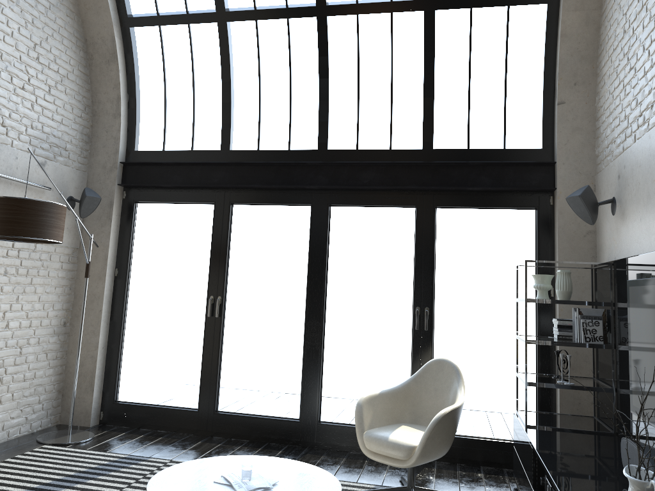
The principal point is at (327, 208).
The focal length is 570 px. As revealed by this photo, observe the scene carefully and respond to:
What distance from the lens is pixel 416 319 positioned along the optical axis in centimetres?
507

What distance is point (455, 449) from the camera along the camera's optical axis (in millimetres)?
4883

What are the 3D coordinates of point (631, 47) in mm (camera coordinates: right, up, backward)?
(2123, 1128, -3960)

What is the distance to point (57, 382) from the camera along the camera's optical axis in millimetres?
5508

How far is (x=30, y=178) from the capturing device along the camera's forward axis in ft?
16.7

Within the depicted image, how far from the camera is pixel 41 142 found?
5.24 meters

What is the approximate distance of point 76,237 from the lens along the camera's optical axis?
226 inches

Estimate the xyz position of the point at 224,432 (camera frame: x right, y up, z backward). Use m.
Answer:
(-0.97, -2.11, -5.33)

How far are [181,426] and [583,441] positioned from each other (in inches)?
141

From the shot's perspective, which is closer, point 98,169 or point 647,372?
point 647,372

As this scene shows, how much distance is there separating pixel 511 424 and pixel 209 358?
141 inches

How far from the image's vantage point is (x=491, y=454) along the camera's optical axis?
4.82 metres

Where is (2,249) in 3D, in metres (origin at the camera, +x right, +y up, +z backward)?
(-2.76, -0.34, -4.81)

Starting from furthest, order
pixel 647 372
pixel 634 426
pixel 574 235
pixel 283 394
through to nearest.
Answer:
pixel 283 394 > pixel 574 235 > pixel 634 426 > pixel 647 372

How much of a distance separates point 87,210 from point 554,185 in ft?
14.4

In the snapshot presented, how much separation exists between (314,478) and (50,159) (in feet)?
12.6

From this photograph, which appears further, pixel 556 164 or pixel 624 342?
pixel 556 164

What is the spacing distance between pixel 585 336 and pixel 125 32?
5.11 m

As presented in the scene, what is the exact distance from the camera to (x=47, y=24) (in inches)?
208

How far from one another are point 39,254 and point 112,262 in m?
0.73

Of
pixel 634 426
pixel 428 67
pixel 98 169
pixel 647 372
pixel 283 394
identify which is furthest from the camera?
pixel 283 394

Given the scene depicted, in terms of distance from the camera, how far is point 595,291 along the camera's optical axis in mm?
4417

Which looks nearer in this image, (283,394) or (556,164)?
(556,164)
